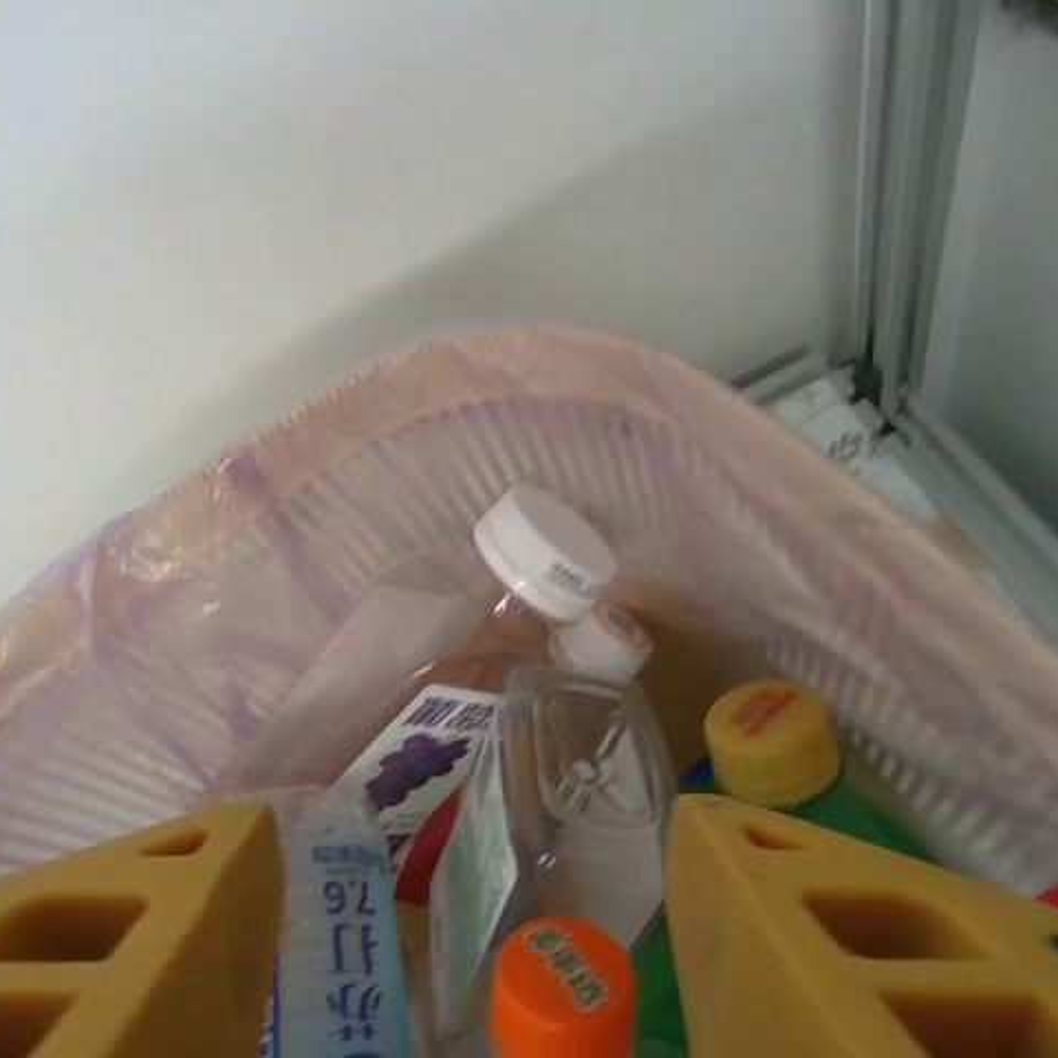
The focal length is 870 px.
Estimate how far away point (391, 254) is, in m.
0.425
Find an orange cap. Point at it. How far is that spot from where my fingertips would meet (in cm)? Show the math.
Where the fingertips would meet: at (474, 843), depth ≈ 9.4 cm
Orange cap: at (560, 970), depth ≈ 17.9 cm
Ahead = object depth − fingertip depth = 17.9 − 9.4 = 8.5 cm
Right of the fingertips ≈ 1.8 cm
Down from the fingertips ≈ 5.8 cm
Total distance = √(ahead² + right² + down²) = √(8.5² + 1.8² + 5.8²) = 10.4 cm
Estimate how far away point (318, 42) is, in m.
0.341
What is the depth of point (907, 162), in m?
0.406
